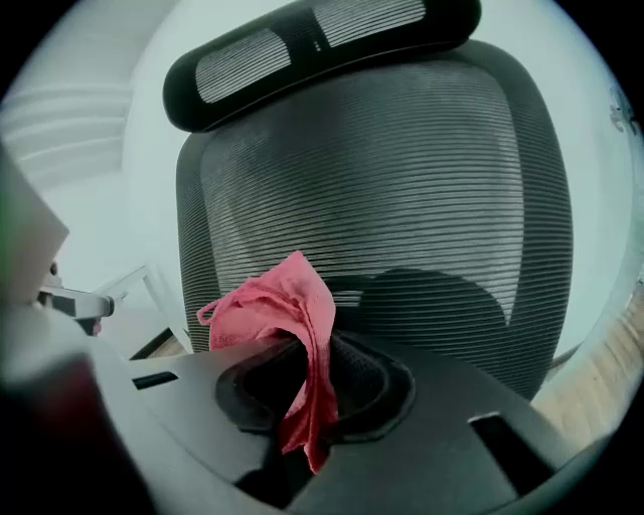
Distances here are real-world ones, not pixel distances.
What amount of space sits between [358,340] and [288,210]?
0.12 metres

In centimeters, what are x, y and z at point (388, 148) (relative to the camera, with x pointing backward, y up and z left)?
(-9.7, 8.2, -5.1)

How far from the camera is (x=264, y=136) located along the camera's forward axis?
13.8 cm

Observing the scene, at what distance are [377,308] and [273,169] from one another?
160 millimetres

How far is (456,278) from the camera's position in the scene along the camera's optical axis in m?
0.08

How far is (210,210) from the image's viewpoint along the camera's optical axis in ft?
0.59

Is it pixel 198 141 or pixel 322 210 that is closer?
pixel 322 210

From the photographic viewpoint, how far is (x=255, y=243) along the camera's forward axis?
5.81 inches

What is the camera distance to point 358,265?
111 mm

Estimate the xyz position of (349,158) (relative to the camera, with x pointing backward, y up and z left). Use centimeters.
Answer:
(-11.0, 7.8, -2.2)

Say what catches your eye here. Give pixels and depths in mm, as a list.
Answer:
- red cloth [278, 312]: 104 mm

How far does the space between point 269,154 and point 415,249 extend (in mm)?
165

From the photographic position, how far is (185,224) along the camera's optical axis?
0.635ft

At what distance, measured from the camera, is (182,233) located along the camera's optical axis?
0.634ft

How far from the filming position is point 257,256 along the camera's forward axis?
0.15m

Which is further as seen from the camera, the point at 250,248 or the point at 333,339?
the point at 250,248

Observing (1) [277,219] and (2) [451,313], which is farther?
(1) [277,219]
